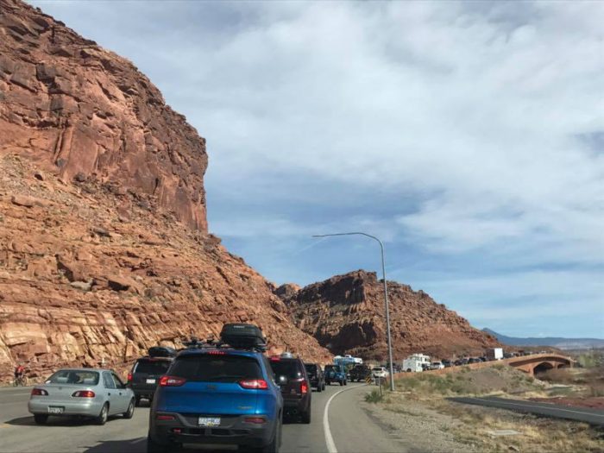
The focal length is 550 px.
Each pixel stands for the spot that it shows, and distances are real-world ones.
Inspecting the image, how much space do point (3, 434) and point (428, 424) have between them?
1231 centimetres

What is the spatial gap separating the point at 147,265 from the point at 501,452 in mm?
45165

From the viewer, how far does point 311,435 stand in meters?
13.4

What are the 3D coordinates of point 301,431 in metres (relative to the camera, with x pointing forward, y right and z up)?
(14.01, -0.01, -5.22)

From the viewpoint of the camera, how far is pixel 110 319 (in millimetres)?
41844

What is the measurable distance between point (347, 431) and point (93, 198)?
54.8 meters

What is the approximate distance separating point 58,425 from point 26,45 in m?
69.7

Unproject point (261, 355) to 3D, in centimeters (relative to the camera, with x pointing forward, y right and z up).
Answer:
(952, -69, -224)

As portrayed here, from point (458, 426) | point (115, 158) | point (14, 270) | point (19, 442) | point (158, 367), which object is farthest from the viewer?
point (115, 158)

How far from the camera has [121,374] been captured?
38875mm

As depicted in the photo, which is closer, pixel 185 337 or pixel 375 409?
pixel 375 409

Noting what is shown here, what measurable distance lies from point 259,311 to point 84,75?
38549mm

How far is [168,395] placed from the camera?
8.34m

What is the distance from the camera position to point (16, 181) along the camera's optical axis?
176ft

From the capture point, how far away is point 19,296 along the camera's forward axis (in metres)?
36.4

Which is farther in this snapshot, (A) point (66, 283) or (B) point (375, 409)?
(A) point (66, 283)

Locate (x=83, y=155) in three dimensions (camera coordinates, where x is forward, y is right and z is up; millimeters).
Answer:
(65875, -26134, 8454)

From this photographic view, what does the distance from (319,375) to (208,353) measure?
2777 cm

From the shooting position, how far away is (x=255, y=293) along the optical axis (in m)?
73.8

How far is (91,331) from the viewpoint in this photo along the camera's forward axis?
39.7 m

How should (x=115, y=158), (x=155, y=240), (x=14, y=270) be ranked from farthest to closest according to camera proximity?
(x=115, y=158) → (x=155, y=240) → (x=14, y=270)

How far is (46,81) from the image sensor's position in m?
68.1

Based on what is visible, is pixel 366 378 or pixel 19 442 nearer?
pixel 19 442
